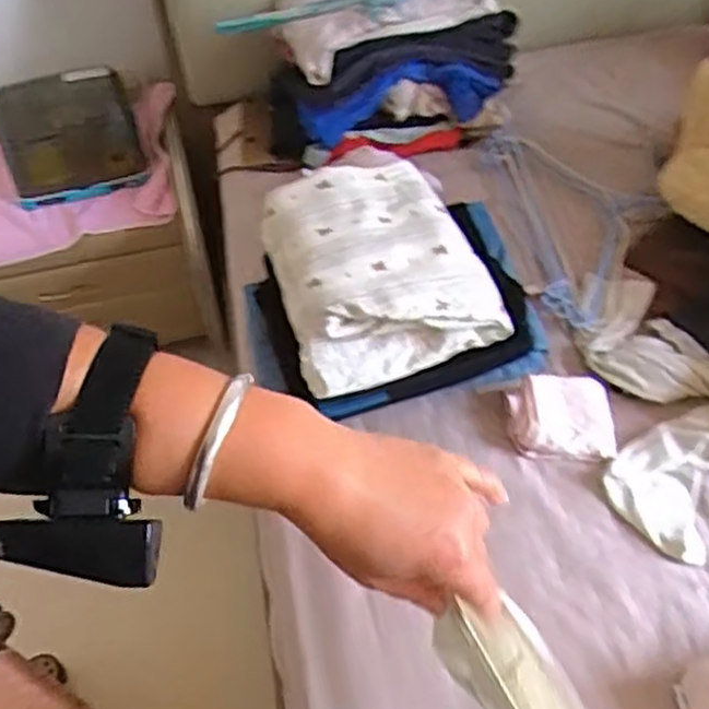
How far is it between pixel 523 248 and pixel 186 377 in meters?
0.80

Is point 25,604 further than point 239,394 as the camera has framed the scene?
Yes

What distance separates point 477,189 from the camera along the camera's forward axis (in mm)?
1170

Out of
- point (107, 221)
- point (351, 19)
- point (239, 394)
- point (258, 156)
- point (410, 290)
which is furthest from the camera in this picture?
point (107, 221)

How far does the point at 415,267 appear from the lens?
2.794ft

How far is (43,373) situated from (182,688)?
102.5cm

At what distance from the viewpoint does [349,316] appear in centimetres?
81.0

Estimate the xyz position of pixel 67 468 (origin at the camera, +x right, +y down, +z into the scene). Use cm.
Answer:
(-12.3, 4.9, 33.8)

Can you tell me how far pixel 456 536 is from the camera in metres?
0.36

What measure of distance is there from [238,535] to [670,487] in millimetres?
603

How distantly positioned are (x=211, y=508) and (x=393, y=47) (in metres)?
0.70

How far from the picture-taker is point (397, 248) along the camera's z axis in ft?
2.87

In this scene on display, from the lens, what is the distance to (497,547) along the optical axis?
32.82 inches

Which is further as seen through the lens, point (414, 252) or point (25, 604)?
point (25, 604)

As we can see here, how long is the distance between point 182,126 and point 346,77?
492 mm

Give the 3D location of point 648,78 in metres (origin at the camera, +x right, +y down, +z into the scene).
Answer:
(0.463, -0.435, 1.245)

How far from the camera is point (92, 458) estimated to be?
13.21 inches

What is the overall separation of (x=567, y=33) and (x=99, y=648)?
135.2 cm

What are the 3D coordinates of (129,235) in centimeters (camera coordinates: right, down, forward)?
(-41.1, -21.7, 143.7)

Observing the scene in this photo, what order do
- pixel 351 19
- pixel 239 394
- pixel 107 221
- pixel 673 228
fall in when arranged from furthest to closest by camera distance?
pixel 107 221 > pixel 351 19 > pixel 673 228 > pixel 239 394

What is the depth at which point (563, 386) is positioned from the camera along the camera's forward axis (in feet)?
2.94

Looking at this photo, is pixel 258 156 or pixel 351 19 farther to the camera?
pixel 258 156

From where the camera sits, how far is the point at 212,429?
13.73 inches
